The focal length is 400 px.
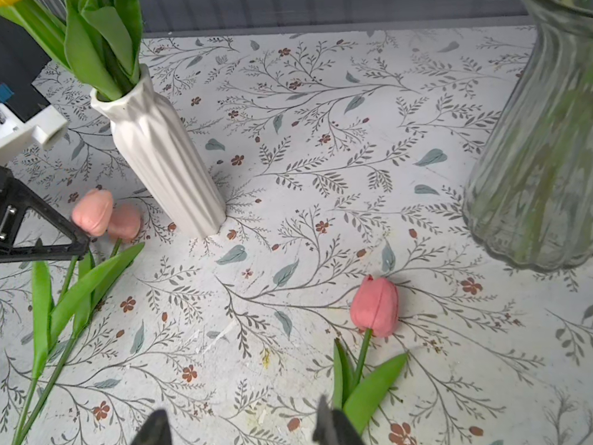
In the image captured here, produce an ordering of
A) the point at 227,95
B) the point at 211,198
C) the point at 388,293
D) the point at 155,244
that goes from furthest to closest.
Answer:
the point at 227,95 → the point at 155,244 → the point at 211,198 → the point at 388,293

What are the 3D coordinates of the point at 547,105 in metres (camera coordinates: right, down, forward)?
(0.141, -0.063, 0.242)

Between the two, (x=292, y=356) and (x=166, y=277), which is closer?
(x=292, y=356)

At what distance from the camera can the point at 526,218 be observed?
0.980 feet

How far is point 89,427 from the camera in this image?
0.35 metres

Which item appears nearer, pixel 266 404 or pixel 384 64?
pixel 266 404

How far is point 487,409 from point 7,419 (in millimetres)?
423

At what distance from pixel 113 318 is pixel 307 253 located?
21.1 cm

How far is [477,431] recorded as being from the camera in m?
0.30

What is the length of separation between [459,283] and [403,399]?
0.337 ft

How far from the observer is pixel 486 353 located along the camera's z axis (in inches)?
12.66

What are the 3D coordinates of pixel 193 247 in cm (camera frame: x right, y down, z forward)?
(-11.6, 2.5, 42.8)

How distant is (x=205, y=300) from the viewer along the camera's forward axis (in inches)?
15.36

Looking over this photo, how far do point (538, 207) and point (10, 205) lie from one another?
38.4cm

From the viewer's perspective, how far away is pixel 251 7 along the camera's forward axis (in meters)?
0.61

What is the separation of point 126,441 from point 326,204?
0.28 metres

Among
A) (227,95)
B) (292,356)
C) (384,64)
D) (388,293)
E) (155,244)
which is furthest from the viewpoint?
(227,95)

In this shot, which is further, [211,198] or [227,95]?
[227,95]

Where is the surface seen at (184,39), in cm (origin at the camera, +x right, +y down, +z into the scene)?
(-19.5, -29.4, 65.4)

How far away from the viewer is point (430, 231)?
0.38 metres

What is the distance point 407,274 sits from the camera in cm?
36.6

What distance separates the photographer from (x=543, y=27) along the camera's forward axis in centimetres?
21.4

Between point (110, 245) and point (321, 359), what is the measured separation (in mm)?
279
